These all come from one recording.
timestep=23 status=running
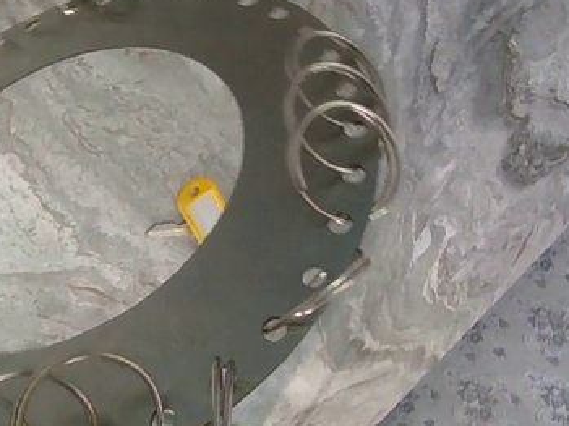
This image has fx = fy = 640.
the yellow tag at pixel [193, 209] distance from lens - 32 cm
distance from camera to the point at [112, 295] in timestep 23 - 32 cm
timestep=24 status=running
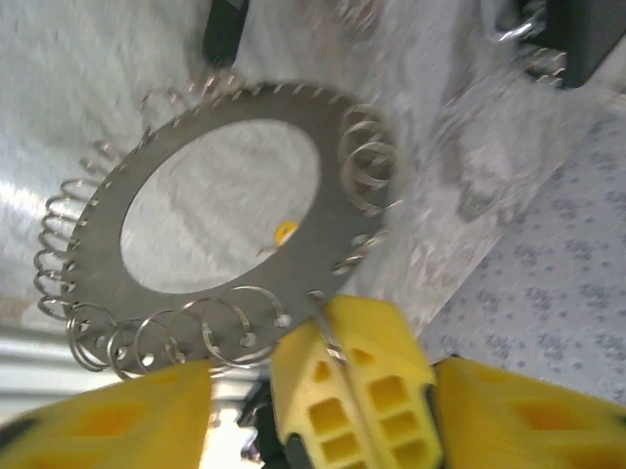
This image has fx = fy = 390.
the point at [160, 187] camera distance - 24 cm
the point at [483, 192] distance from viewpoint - 53 cm
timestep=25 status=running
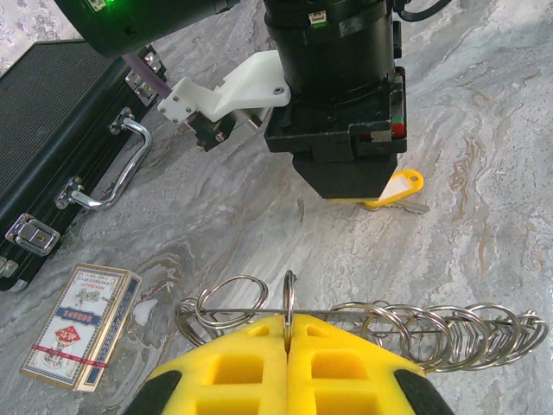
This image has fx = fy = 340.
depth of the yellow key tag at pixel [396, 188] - 25 cm
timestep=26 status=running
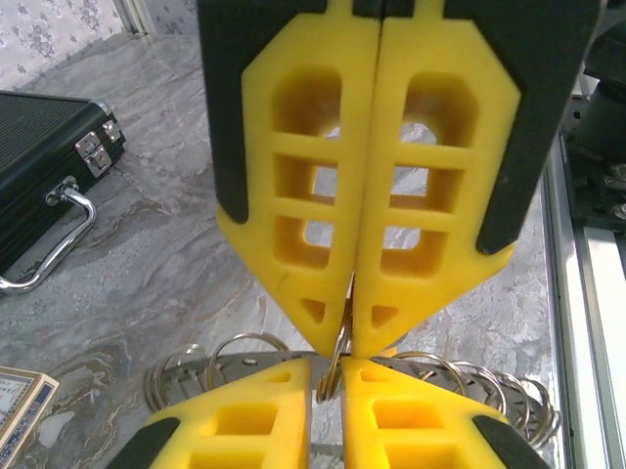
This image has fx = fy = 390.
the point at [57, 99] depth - 40 cm
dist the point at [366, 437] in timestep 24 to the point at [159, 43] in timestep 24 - 20 cm
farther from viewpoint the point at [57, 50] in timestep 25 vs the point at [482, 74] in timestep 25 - The point at [57, 50] in timestep 25
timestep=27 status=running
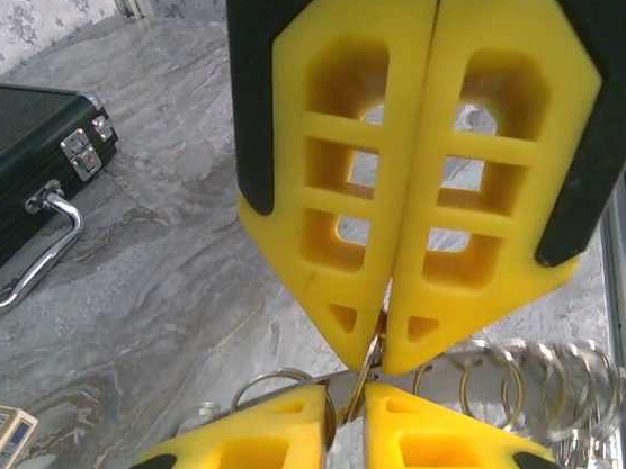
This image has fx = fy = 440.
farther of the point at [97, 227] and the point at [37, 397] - The point at [97, 227]
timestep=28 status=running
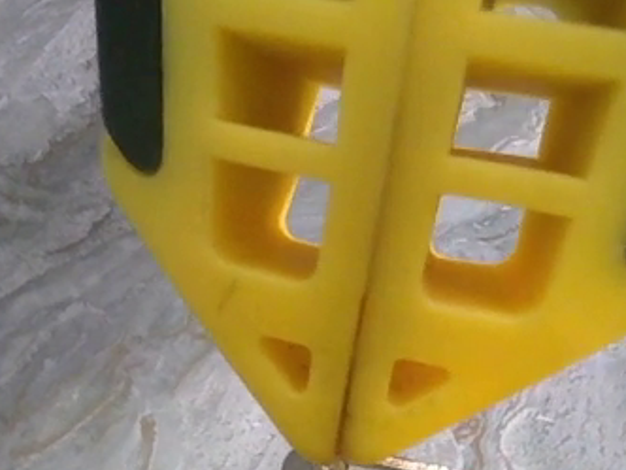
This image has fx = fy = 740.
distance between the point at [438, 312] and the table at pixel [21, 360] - 26 cm
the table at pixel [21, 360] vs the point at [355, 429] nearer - The point at [355, 429]
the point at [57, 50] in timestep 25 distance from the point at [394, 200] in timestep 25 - 45 cm
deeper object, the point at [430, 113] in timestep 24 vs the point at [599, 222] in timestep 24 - The point at [599, 222] in timestep 24
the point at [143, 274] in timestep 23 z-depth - 33 cm
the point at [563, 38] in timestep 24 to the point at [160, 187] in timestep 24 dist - 36 cm
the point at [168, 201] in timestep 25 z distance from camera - 32 cm
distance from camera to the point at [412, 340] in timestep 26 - 26 cm
